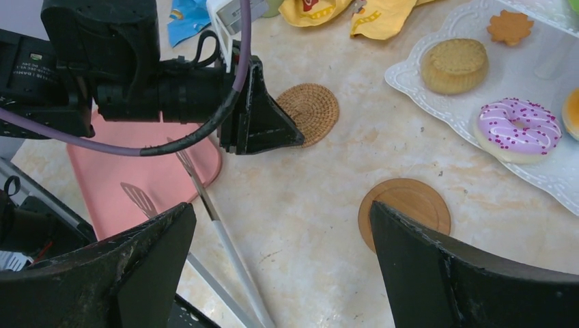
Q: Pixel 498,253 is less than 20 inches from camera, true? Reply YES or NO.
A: YES
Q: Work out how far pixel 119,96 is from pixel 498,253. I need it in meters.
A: approx 0.369 meters
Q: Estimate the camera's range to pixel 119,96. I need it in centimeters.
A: It's about 25.2 centimeters away.
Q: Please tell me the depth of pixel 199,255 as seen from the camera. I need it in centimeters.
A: The camera is 37.8 centimeters from pixel 199,255.
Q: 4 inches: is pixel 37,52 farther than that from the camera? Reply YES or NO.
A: YES
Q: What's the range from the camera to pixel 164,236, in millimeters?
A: Pixel 164,236 sits about 111 millimeters away.
